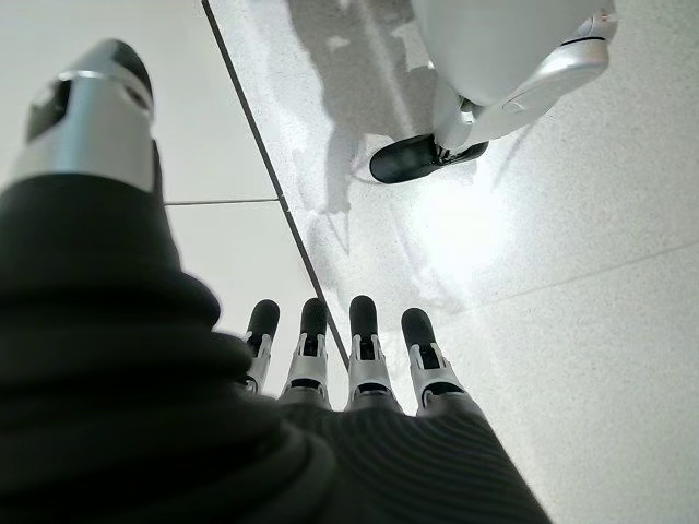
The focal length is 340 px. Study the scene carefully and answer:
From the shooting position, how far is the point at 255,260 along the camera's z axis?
0.405 metres

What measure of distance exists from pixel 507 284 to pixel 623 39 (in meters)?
0.387

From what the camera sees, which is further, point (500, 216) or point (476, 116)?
point (500, 216)

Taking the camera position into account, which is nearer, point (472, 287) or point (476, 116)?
point (476, 116)

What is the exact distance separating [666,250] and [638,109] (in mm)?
214

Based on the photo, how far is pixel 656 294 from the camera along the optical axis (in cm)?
54.4

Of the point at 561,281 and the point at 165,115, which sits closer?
the point at 165,115

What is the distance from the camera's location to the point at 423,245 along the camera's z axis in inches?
23.10

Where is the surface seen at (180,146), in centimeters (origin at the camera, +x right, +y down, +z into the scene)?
(-14.2, -9.1, 34.1)

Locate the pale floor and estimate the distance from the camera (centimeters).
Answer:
[568,326], 56.7 centimeters

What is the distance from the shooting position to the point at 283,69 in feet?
1.957

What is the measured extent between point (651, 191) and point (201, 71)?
2.169 ft

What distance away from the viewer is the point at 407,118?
1.872ft

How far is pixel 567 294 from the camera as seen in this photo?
0.563 metres

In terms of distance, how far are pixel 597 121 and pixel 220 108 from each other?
1.792 feet

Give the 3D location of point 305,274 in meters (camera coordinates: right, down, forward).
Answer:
(-0.033, 0.054, 0.541)

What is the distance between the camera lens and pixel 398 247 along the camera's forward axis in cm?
59.3

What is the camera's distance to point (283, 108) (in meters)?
0.602
